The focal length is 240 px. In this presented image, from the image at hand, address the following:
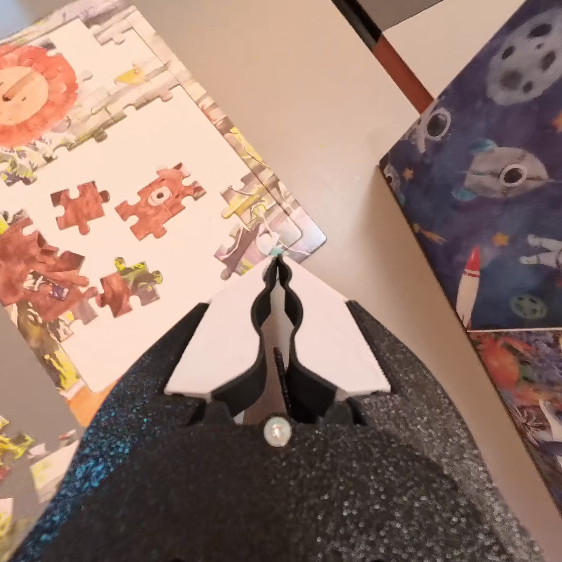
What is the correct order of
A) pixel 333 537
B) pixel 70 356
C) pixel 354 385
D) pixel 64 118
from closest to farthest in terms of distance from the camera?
pixel 333 537, pixel 354 385, pixel 70 356, pixel 64 118

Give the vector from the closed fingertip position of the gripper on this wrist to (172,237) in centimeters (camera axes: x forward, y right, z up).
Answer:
(2.8, -8.2, 1.8)

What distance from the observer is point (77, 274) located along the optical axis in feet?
0.566

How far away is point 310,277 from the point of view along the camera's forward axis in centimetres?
11.1

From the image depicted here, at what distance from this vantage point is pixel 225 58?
206mm

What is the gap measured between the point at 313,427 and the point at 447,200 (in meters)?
0.172

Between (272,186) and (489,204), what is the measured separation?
14.3 centimetres

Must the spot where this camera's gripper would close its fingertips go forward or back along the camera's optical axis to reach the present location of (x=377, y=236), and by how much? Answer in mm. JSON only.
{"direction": "forward", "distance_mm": 37}

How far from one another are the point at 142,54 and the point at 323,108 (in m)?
0.161

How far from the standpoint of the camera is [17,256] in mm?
172

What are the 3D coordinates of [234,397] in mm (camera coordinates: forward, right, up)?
(68, -13, -34)

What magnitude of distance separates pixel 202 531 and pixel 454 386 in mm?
199

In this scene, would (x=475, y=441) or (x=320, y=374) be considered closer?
(x=320, y=374)

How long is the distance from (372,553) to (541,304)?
6.56 inches

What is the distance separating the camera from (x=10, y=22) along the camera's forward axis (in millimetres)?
200

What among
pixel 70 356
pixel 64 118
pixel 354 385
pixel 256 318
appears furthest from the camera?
pixel 64 118

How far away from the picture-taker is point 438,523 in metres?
0.040

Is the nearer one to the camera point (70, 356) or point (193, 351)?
point (193, 351)

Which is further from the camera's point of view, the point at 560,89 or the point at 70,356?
the point at 70,356

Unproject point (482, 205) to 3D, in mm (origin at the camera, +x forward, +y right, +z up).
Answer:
(142, 121, 45)

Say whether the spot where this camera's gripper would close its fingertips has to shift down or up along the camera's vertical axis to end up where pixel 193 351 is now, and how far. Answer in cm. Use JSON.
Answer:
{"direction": "down", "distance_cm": 3.7}

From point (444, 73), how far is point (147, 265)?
307mm

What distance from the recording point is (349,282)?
0.598 ft

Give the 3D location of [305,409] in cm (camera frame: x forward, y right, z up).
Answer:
(16.7, 1.7, -9.1)

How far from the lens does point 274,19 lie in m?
0.214

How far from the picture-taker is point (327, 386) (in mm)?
65

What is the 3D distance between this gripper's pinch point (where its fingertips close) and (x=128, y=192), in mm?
134
